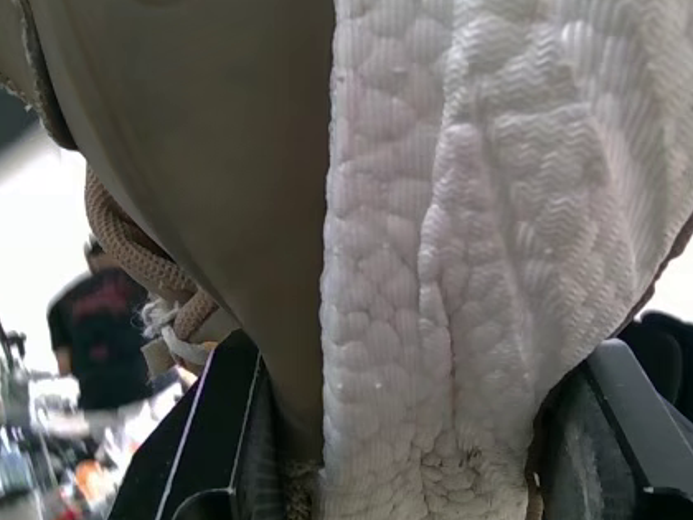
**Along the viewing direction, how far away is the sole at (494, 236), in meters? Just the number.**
0.062

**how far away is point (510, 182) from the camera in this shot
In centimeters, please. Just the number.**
6.1

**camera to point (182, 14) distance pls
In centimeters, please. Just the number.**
6.5

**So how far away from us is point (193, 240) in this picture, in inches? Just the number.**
2.8

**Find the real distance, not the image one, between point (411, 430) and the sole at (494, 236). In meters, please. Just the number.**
0.025

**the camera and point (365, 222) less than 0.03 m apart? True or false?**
false

